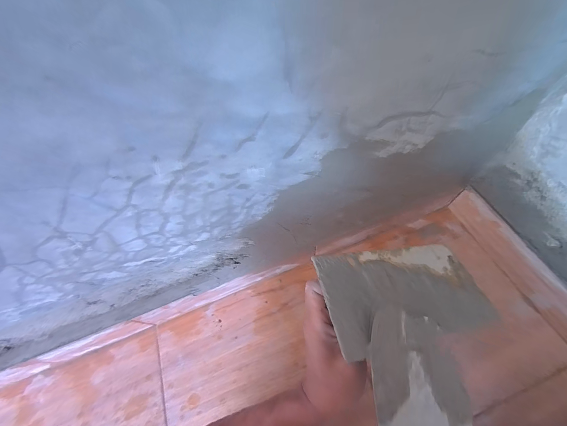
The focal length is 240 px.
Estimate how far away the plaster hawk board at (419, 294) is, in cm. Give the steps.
Endpoints: (328, 311), (468, 272)
Physical size ≈ 13.9 cm
Apparent size = √((468 − 328)² + (311 − 272)²) = 145 px
Distance = focal length × physical size ÷ apparent size = 240 × 13.9 ÷ 145 = 23.0 cm
